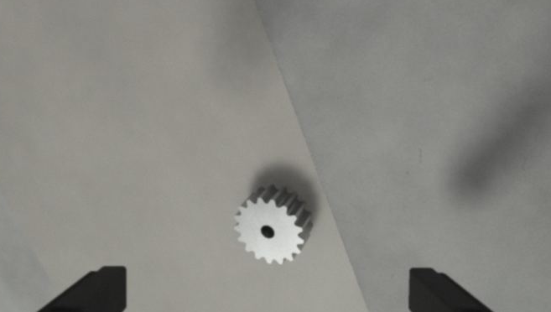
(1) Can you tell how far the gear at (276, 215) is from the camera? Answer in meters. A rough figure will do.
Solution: Roughly 0.19 m.
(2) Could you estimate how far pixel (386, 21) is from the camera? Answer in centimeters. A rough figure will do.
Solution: 16 cm or so.
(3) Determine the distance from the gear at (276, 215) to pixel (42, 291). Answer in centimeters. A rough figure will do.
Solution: Around 22 cm, point to point.
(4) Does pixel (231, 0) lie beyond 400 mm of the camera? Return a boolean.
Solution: false
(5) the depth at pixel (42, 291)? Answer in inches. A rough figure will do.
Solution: 12 in, roughly.
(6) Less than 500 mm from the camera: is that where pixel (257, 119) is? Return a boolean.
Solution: true
